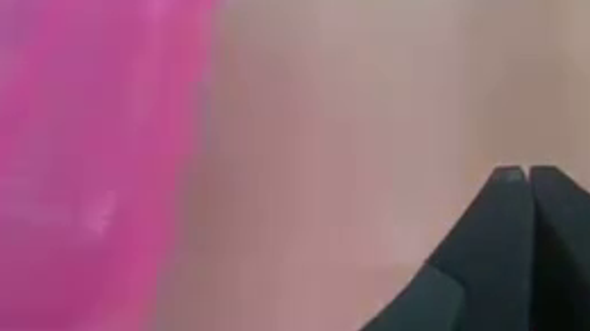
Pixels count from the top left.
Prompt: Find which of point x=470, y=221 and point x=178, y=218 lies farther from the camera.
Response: point x=178, y=218

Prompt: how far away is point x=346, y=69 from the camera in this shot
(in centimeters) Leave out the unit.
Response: 30.8

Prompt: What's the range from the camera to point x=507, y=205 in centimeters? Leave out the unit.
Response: 8.9

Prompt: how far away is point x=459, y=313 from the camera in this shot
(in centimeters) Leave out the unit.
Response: 6.5

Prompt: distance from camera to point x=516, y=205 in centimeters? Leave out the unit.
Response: 8.9

